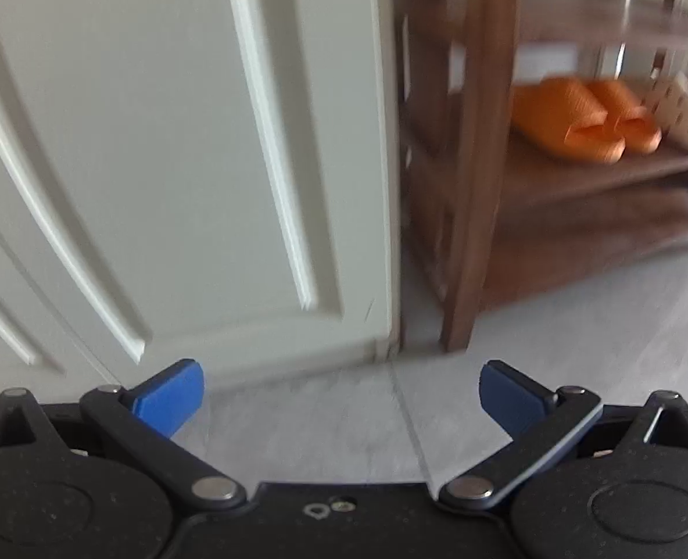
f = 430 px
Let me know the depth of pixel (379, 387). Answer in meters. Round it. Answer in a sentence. Looking through the camera, pixel (379, 387) is about 0.63 m away.
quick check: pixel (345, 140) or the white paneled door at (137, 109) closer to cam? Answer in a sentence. In the depth comparison of pixel (345, 140) and the white paneled door at (137, 109), the closer one is the white paneled door at (137, 109).
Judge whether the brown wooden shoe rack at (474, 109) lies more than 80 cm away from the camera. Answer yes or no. No.
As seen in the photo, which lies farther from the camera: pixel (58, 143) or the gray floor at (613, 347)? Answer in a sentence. Of pixel (58, 143) and the gray floor at (613, 347), the one farther from the camera is the gray floor at (613, 347).
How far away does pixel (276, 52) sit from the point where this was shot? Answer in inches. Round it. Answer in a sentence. In camera coordinates, pixel (276, 52) has a depth of 11 in.
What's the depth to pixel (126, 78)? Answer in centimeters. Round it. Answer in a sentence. The range from the camera to pixel (126, 78) is 27 cm.
